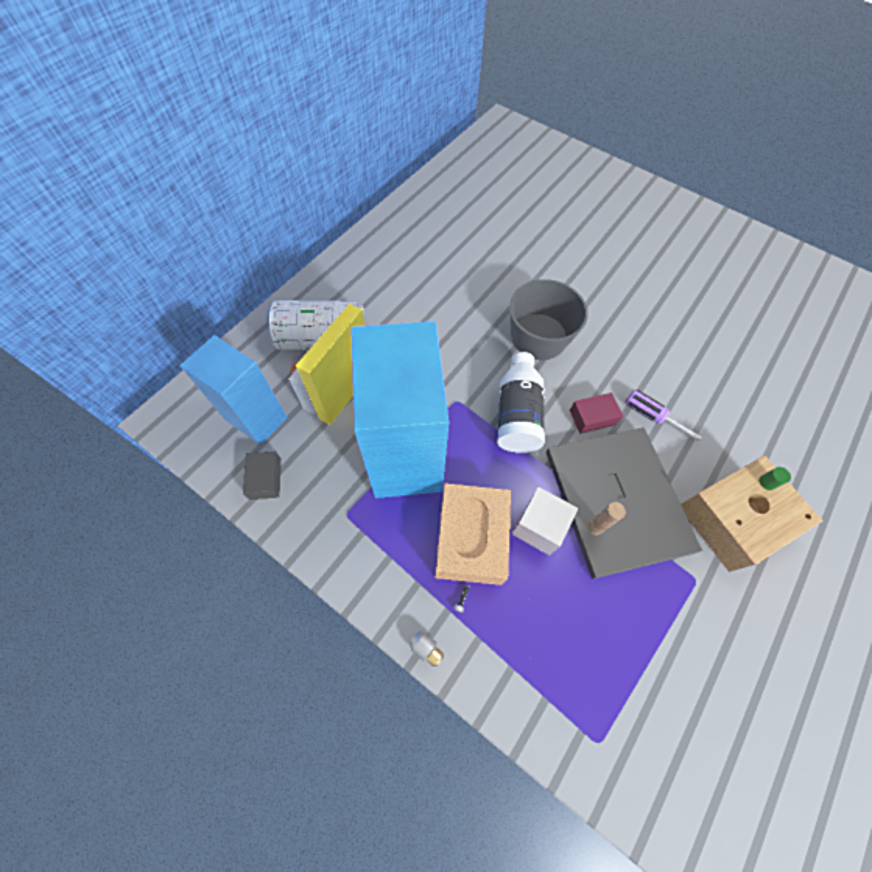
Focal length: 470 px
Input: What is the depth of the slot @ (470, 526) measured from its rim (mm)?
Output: 7 mm.
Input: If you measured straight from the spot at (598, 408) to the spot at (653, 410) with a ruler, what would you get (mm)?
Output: 74 mm.
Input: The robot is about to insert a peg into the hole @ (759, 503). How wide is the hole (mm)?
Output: 24 mm.
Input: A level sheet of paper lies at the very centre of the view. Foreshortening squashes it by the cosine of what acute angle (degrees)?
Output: 25°.
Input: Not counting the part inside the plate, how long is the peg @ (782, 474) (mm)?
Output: 25 mm.
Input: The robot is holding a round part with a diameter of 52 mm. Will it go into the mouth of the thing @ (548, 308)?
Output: Yes.
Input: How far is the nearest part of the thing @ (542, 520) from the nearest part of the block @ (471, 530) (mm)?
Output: 10 mm.
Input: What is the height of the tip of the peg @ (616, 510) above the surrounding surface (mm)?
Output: 69 mm.
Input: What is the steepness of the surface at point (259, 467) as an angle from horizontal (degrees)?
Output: 0°.
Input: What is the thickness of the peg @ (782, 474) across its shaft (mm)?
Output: 20 mm.
